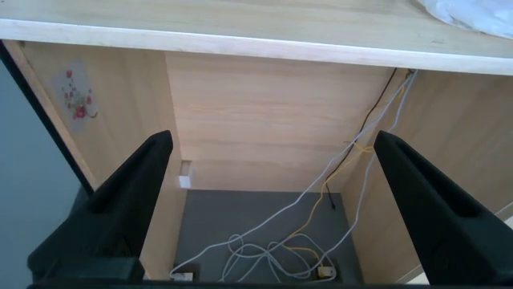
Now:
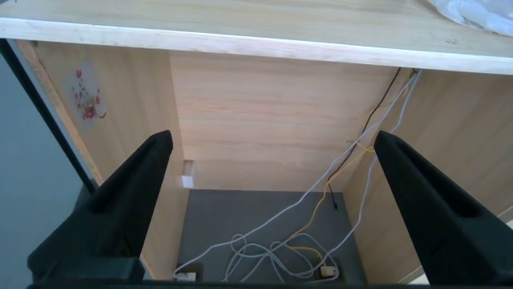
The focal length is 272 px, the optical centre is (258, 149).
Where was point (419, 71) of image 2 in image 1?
[415, 72]
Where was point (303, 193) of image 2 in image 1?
[300, 193]
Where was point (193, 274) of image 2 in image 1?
[190, 274]
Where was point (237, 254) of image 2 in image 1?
[234, 255]
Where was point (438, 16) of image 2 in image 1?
[427, 16]
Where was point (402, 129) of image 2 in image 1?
[399, 129]
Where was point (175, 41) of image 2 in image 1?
[160, 41]
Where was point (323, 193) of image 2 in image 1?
[320, 193]
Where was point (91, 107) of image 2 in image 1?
[82, 107]
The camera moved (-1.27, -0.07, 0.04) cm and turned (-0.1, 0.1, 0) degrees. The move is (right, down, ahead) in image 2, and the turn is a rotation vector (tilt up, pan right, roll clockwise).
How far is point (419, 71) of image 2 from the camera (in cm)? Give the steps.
Match in image 1: (415, 72)
Lens distortion: small
Corrected for the turn = (415, 72) rotated by (0.1, -0.1, 0) degrees = (414, 72)
Disparity in x = 414 - 419 = -5 px, too small to triangulate
Depth by eye ≈ 79.7 cm
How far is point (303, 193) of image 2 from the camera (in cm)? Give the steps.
Match in image 1: (300, 193)
Lens distortion: small
Corrected for the turn = (300, 193) rotated by (0.1, -0.1, 0) degrees = (300, 193)
Disparity in x = 300 - 303 = -3 px, too small to triangulate
Depth by eye ≈ 127.5 cm
